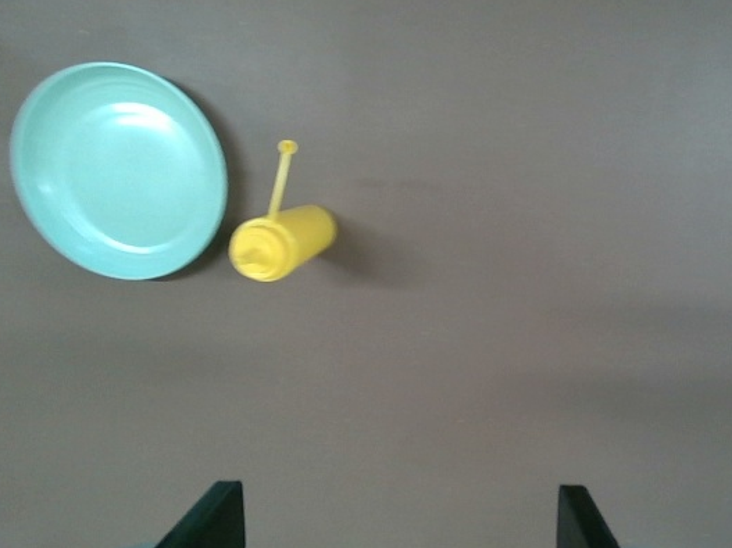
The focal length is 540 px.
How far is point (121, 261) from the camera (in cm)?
52.8
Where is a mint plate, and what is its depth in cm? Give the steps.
Position in the image: (118, 169)
Edges: (11, 171), (227, 171)
Span in the image = 227 − 11 = 216 px
Physical span ≈ 20.5 cm
Depth = focal length × physical span / span in the image = 540 × 20.5 / 216 = 51.2 cm
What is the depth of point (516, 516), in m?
0.598
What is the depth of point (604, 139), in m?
0.499
